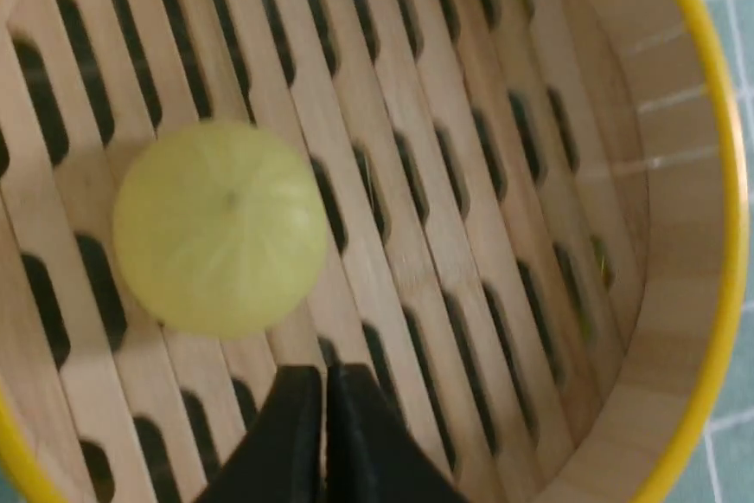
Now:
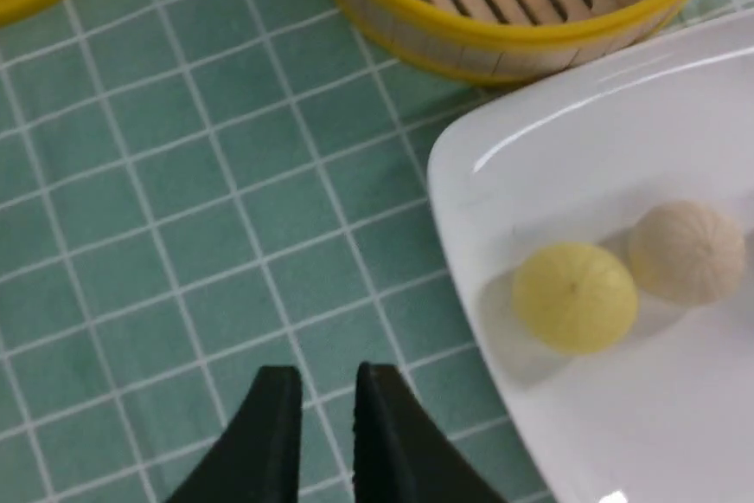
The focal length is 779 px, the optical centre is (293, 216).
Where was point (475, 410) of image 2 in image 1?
out of view
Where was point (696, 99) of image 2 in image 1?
out of view
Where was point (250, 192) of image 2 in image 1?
out of view
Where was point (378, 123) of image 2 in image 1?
out of view
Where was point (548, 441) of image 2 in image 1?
out of view
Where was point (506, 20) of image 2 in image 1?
hidden
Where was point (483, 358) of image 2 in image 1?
out of view
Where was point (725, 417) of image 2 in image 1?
out of view
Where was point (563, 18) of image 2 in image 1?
hidden
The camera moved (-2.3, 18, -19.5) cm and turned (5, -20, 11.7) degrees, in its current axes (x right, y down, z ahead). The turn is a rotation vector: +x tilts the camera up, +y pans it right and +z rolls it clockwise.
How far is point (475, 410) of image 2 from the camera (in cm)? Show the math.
Match in image 1: out of view, so can't triangulate
Estimated depth ≈ 38.5 cm
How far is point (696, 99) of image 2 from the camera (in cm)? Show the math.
Match in image 1: out of view, so can't triangulate
Estimated depth ≈ 39.6 cm
